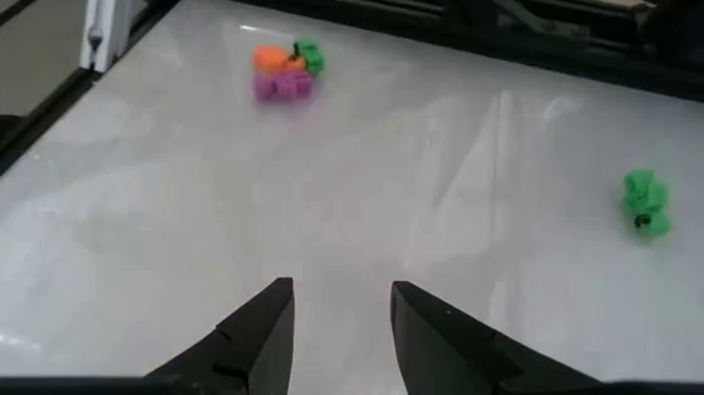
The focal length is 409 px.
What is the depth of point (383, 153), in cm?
23.1
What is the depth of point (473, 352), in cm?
6.7
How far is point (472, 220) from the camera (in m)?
0.21
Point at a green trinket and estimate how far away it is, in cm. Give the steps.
Position in the image: (643, 203)
Opposite edges: (642, 169), (649, 237)
Size in pixels = √((649 − 642)² + (237 − 169)²) = 68 px
Real size ≈ 3.6 cm
Depth = focal length × real size / size in pixels = 409 × 3.6 / 68 = 21.7 cm
